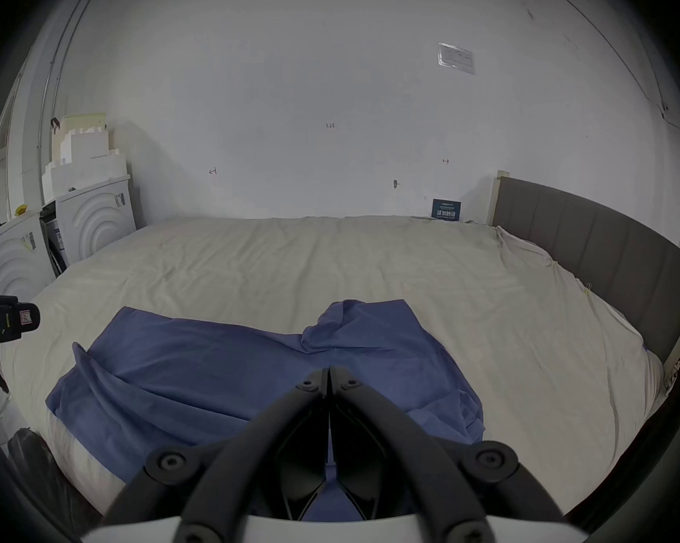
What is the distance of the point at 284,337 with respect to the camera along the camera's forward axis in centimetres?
34.2

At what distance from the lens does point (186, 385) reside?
0.243m

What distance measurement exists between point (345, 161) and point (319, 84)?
43.0cm

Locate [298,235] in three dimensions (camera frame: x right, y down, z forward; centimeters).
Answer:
(-15.3, -13.4, 81.1)

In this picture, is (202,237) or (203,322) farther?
(202,237)

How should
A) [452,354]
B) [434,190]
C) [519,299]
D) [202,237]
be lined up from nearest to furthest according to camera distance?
[452,354] → [519,299] → [202,237] → [434,190]

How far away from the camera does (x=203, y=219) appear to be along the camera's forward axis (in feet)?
3.442

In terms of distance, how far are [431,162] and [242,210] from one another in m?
1.053

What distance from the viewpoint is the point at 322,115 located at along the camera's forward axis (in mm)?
926

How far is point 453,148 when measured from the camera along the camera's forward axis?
0.985m

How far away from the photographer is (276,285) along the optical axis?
488 millimetres

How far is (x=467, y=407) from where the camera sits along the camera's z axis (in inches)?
8.22

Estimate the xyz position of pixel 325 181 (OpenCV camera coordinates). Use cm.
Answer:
(-7.3, -45.7, 107.6)

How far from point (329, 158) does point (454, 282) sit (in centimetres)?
85.0

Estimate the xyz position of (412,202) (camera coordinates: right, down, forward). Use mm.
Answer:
(390, -368, 1132)

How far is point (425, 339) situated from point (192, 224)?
1.148 metres

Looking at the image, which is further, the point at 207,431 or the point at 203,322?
the point at 203,322

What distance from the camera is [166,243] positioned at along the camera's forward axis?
2.327 feet

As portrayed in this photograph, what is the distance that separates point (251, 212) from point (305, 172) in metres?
0.369

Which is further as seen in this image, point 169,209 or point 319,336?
point 169,209

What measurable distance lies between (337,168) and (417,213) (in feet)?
1.607

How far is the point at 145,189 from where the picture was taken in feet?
3.402

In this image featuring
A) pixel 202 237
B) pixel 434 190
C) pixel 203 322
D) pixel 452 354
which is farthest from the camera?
pixel 434 190
